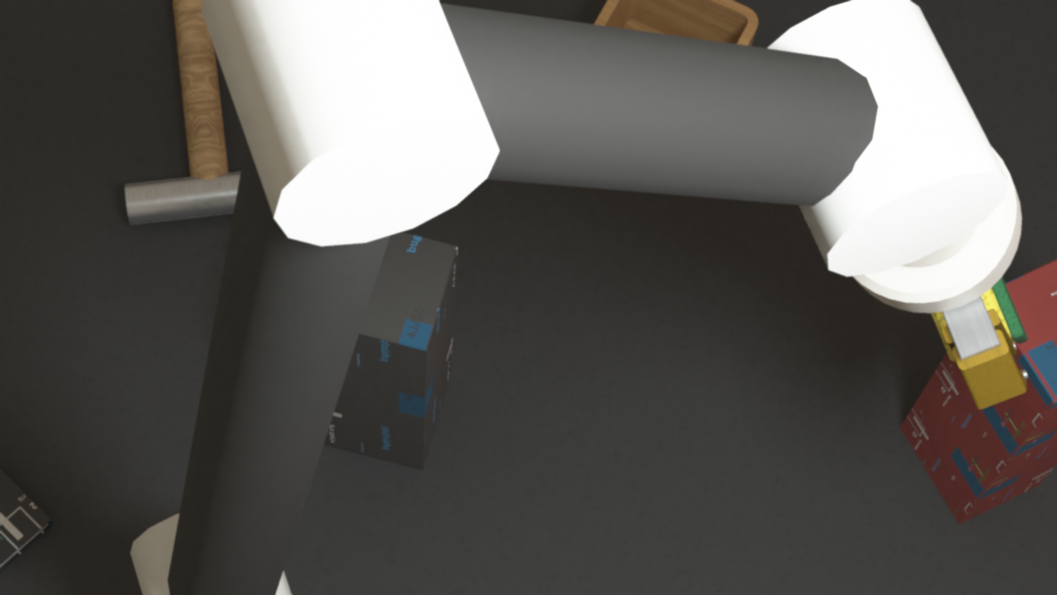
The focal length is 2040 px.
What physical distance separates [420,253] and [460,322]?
0.658 feet

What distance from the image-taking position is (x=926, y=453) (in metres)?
1.299

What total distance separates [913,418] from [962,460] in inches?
2.11

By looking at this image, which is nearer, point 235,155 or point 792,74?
point 792,74

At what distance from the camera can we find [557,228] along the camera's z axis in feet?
4.495

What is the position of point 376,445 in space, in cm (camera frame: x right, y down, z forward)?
(-9.5, 9.2, 127.1)

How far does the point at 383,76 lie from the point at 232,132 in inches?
30.74

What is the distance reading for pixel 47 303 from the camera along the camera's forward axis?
1326 millimetres

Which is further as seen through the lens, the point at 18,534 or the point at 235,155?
the point at 235,155

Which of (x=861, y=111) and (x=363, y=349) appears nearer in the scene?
(x=861, y=111)

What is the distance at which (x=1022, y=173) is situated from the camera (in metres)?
1.409

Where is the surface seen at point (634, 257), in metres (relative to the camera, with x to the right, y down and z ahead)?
(0.071, -0.026, 1.364)

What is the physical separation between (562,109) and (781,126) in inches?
3.75

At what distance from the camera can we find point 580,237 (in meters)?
1.368

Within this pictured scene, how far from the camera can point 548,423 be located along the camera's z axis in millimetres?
1311

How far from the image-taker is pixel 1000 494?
50.22 inches

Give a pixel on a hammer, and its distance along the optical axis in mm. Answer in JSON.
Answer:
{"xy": [201, 135], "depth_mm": 1355}

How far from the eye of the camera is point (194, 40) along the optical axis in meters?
1.385
